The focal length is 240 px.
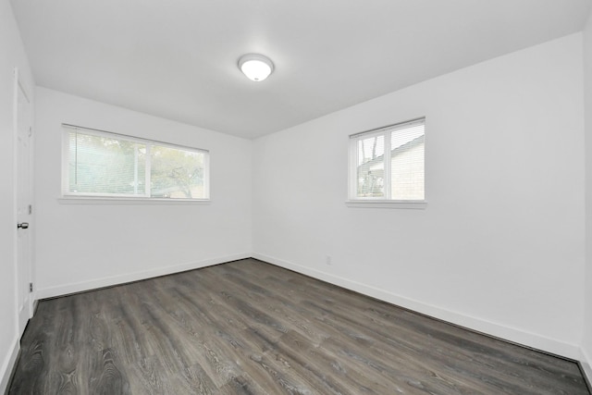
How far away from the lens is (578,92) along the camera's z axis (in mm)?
1837

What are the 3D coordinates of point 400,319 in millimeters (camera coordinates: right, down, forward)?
(1082, 1258, 2463)

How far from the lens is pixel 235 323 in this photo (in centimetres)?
236

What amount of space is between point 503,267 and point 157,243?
171 inches

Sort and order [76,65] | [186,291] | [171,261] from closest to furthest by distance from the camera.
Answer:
1. [76,65]
2. [186,291]
3. [171,261]

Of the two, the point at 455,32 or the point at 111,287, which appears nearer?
the point at 455,32

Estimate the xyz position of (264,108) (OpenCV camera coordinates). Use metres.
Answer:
(-0.46, -1.27, 3.41)

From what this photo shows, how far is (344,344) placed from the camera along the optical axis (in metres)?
2.02

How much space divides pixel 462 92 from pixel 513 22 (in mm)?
653

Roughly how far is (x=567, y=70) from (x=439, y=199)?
1.35 m

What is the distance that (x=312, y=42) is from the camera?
1.99m

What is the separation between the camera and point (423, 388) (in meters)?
1.55

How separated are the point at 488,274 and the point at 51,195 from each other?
482cm

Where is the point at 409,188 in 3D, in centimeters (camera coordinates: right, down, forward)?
(132, -11, 279)

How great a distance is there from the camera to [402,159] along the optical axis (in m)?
2.87

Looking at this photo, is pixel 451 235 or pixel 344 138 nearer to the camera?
pixel 451 235

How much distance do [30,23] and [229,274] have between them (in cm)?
345

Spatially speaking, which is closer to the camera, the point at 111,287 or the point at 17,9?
the point at 17,9

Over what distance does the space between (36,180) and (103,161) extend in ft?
2.34

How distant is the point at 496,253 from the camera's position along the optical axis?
7.09 ft

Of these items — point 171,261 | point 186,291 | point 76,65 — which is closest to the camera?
point 76,65

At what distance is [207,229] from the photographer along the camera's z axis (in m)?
4.37

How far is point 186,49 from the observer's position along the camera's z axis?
209cm
